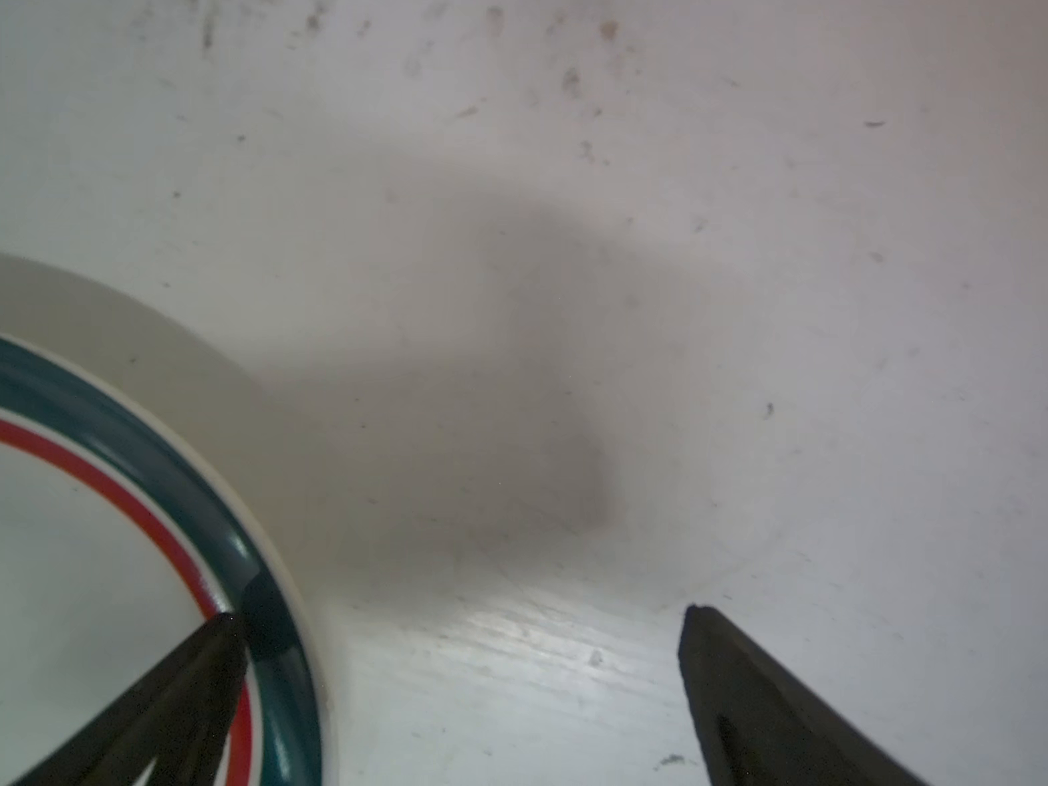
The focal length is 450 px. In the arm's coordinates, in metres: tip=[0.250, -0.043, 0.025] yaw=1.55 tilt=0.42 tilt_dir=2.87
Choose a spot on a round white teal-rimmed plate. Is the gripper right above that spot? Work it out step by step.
Round white teal-rimmed plate: pixel (41, 547)
Where the gripper would land: (455, 594)
Gap right in the picture ≈ -0.091 m
Gap up in the picture ≈ 0.016 m
Picture right, in the arm's axes = (cos(yaw), sin(yaw)) = (cos(1.55), sin(1.55)) = (0.021, 1.000)
Picture up, in the arm's axes = (-sin(yaw), cos(yaw)) = (-1.000, 0.021)
Move = gap right × picture right + gap up × picture up = -0.091 × (0.021, 1.000) + 0.016 × (-1.000, 0.021) = (-0.018, -0.091) m
Target = tip + move = (0.250, -0.043) + (-0.018, -0.091) = (0.232, -0.134) m
Distance to move = √((-0.018)² + (-0.091)²) = 0.093 m
Lined up (within 0.02 m)? 0.093 ≥ 0.02, so no
